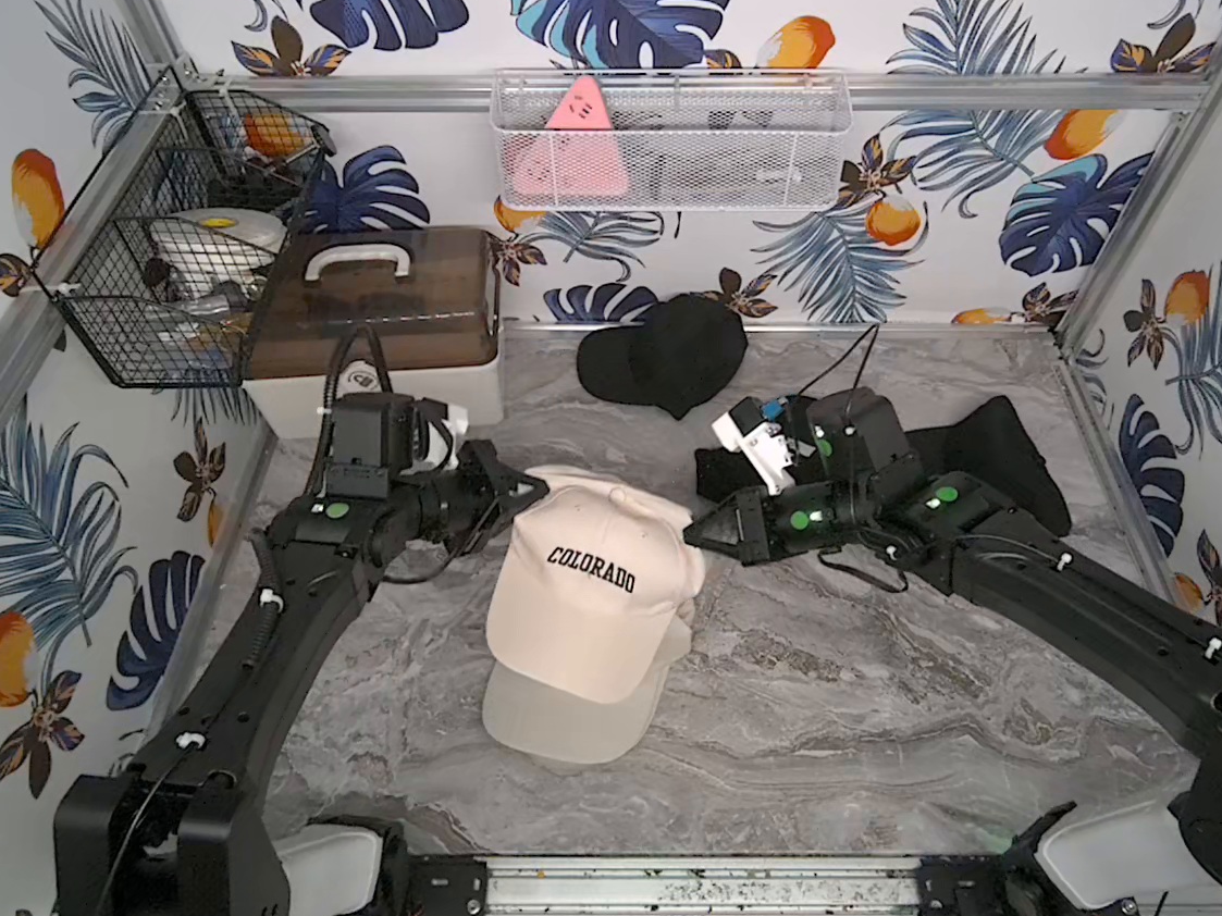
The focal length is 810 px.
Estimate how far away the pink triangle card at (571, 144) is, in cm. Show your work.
Real span ~ 11.9 cm
Edges: (571, 88), (571, 199)
Span in pixels = 199 - 88 = 111 px
Depth = focal length * real span / span in pixels = 810 * 11.9 / 111 = 86.8 cm
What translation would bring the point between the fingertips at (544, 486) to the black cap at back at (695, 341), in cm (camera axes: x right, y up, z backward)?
17.6, 18.3, -38.3
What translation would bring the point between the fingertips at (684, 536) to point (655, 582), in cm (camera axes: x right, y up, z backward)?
-2.8, -4.0, 1.5
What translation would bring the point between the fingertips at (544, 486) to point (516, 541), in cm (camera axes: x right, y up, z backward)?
-2.4, -5.0, 2.6
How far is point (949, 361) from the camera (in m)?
1.208
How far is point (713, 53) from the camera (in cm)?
93.1
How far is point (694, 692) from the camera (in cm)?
89.3
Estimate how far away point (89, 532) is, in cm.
81.7
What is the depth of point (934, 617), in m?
0.951
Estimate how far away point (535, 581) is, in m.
0.756
